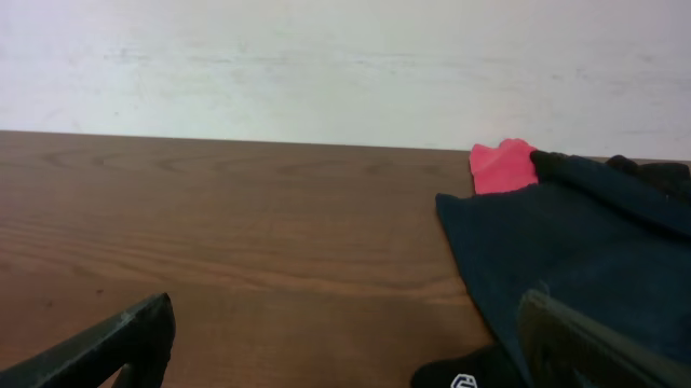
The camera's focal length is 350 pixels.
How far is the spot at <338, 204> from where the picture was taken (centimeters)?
44.4 centimeters
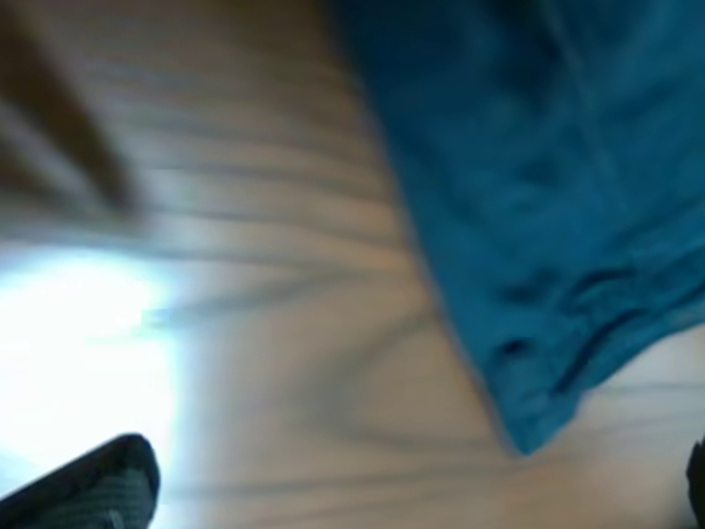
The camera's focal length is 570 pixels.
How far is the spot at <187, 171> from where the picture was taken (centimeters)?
12.2 centimeters
